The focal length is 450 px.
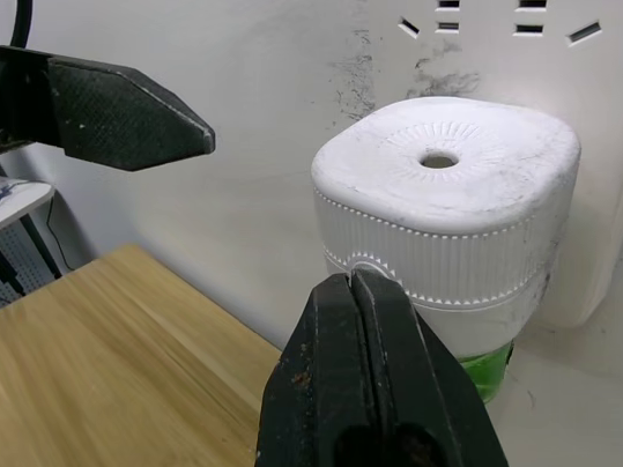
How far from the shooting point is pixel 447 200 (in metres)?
0.092

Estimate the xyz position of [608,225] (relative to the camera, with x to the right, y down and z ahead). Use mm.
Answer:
(95, -2, 142)

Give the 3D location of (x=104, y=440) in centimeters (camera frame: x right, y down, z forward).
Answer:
(-14.8, 14.8, 31.8)

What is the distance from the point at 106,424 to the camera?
330mm

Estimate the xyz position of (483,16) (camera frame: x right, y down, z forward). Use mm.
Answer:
(51, -64, 133)

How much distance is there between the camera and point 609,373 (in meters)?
0.190

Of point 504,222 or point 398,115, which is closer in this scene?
point 504,222

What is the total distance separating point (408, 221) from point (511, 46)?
77 millimetres

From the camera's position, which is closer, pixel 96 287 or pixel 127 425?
pixel 127 425

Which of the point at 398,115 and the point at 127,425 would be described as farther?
the point at 127,425

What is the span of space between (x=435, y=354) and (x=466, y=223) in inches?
1.16

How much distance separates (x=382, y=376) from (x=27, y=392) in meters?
0.404

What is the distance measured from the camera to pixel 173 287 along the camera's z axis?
1.519 feet

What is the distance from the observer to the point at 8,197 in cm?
86.1

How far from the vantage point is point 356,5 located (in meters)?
0.194

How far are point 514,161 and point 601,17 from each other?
47mm

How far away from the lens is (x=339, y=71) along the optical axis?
0.219 m

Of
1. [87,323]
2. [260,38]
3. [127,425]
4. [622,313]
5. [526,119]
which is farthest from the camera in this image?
[87,323]

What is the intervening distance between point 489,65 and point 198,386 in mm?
308

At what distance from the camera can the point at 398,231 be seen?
0.090m

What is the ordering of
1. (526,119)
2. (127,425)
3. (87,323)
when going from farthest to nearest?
1. (87,323)
2. (127,425)
3. (526,119)

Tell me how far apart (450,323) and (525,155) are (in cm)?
4.4

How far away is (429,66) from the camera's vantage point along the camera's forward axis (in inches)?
6.08
